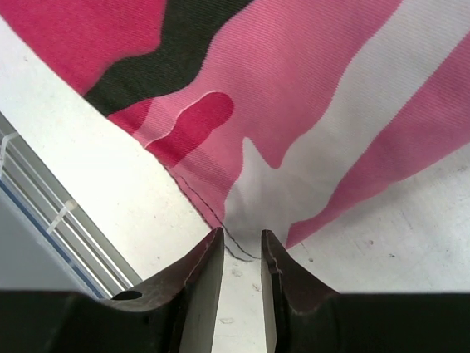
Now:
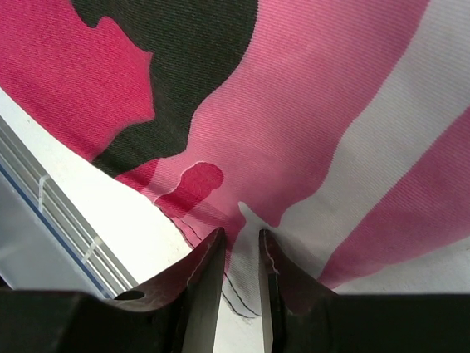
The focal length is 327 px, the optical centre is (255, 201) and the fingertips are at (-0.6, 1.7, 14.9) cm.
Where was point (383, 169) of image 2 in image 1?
[398, 85]
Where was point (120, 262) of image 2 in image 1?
[98, 227]
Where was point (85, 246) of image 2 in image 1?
[52, 213]
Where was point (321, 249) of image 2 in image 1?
[327, 181]
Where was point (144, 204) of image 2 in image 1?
[134, 150]
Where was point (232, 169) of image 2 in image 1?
[244, 99]
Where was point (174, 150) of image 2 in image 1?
[176, 86]
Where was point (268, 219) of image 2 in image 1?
[271, 159]
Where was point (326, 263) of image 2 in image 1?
[333, 193]
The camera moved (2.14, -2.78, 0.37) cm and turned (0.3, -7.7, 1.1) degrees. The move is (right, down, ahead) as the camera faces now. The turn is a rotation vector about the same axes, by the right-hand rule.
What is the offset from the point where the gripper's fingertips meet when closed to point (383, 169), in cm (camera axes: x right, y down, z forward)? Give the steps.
Same point in image 1: (398, 85)
Lens distortion: small
Without the rotation = (398, 85) rotated by (-0.3, 7.7, -1.1) degrees = (451, 75)
Disparity in y = 75 - 169 = -94 px
Pixels from centre = 75 - 201 = -126 px
Depth = (focal length * move down - pixels from centre * move ahead) / disparity = (327 * (-2.78) - (-126) * 0.37) / (-94) = (-909.06 - (-46.62)) / (-94) = -862.44 / (-94) = 9.2 cm
Right of the camera = (x - centre x) * depth / focal length = (383 - 255) * 9.2 / 327 = 3.6 cm
Down from the camera = (y - centre y) * depth / focal length = (169 - 201) * 9.2 / 327 = -0.9 cm
From the fingertips = (right, down, depth) - fingertips = (3.6, -0.9, 9.2) - (-0.6, 1.7, 14.9) = (4.2, -2.6, -5.7) cm
Would closing now pinch that exact spot? no
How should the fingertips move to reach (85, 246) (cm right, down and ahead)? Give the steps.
Same point in image 1: (52, 213)
Lens distortion: small
Without the rotation = (52, 213) rotated by (-0.3, 7.7, -1.1) degrees = (109, 217)
Disparity in y = 217 - 246 = -29 px
Pixels from centre = 217 - 201 = 16 px
Depth = (focal length * move down - pixels from centre * move ahead) / disparity = (327 * (-2.78) - 16 * 0.37) / (-29) = (-909.06 - 5.92) / (-29) = -914.98 / (-29) = 31.6 cm
Right of the camera ~ -16.6 cm
Down from the camera ~ 4.4 cm
From the fingertips = (right, down, depth) - fingertips = (-16.6, 4.4, 31.6) - (-0.6, 1.7, 14.9) = (-16.0, 2.7, 16.7) cm
Would closing now pinch that exact spot? no
